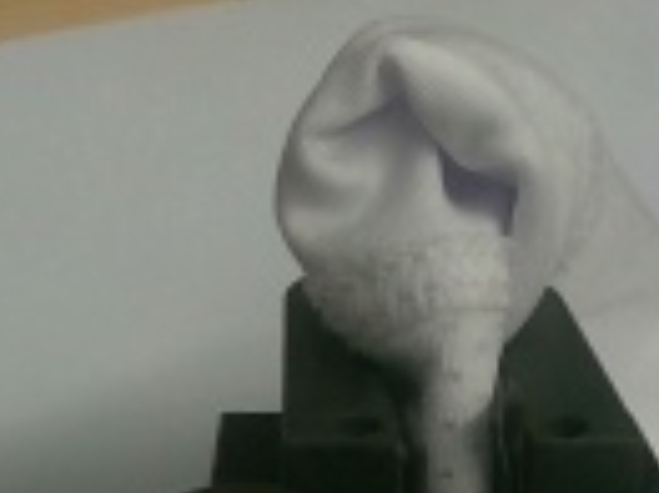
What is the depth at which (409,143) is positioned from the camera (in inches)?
3.77

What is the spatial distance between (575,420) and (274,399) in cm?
21.8

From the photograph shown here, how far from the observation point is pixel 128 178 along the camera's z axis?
1.105 ft

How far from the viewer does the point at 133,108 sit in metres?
0.359

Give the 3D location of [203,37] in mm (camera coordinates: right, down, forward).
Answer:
(-45, -73, 393)

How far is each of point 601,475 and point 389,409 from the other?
0.054 feet

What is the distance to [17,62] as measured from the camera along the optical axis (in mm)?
356

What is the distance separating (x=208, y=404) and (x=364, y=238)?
0.206 meters

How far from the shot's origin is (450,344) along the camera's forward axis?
0.088 meters

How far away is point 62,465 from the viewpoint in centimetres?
26.6

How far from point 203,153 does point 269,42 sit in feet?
0.222

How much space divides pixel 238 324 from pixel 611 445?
0.777 ft

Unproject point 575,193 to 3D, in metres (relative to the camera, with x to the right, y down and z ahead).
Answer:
(0.022, -0.005, 0.097)

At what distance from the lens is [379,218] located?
0.093 m

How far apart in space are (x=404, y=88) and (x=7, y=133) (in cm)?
26.3

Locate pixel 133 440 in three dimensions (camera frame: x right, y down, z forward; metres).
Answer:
(-0.050, 0.050, 0.277)

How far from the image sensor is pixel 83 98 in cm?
35.5

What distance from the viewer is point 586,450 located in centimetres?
7.9
